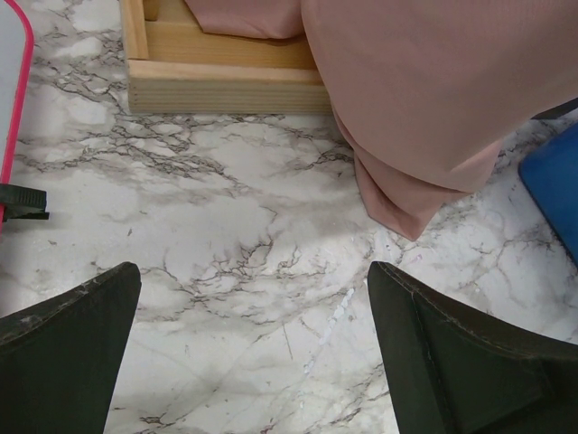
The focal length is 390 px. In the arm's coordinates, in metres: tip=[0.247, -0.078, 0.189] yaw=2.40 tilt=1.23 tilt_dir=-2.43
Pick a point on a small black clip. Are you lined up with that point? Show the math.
Small black clip: at (24, 201)
Going straight down, the gripper lands at: (190, 317)
Error right in the picture ≈ -0.117 m
Error up in the picture ≈ 0.065 m
Picture right, in the arm's axes = (cos(yaw), sin(yaw)) = (cos(2.40), sin(2.40)) = (-0.737, 0.675)
Picture up, in the arm's axes = (-sin(yaw), cos(yaw)) = (-0.675, -0.737)
Move = error right × picture right + error up × picture up = -0.117 × (-0.737, 0.675) + 0.065 × (-0.675, -0.737) = (0.042, -0.127) m
New position = tip + move = (0.247, -0.078) + (0.042, -0.127) = (0.289, -0.205) m
Distance to move = √(0.042² + (-0.127)²) = 0.134 m
Lined up (within 0.02 m)? 0.134 ≥ 0.02, so no
